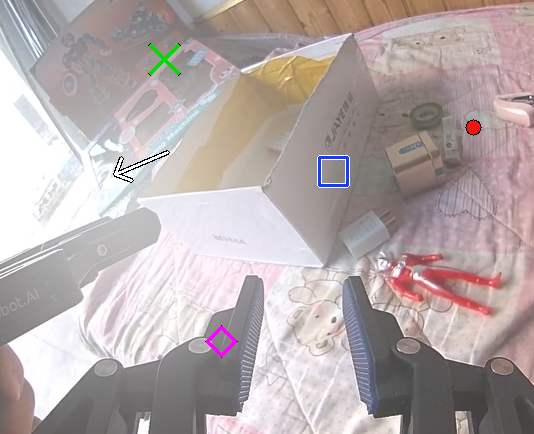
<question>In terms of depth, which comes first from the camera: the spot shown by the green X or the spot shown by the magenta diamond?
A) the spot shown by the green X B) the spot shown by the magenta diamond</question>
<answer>B)</answer>
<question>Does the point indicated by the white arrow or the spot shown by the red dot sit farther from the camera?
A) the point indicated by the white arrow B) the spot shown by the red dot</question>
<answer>A)</answer>
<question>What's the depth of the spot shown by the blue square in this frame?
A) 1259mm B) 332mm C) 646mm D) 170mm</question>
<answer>B)</answer>
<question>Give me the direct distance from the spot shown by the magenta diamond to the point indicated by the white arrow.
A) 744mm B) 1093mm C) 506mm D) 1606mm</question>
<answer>A)</answer>
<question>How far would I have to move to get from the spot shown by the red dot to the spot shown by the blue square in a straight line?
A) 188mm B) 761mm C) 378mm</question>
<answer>A)</answer>
